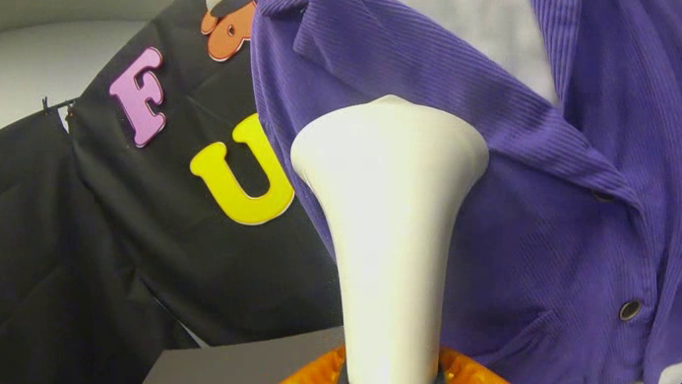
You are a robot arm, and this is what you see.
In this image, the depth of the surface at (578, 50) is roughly 13 centimetres.
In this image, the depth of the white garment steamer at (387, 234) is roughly 11 centimetres.
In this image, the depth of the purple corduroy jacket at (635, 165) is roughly 13 centimetres.
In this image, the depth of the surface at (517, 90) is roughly 15 centimetres.
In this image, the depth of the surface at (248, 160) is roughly 83 centimetres.
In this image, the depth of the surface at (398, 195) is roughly 11 centimetres.
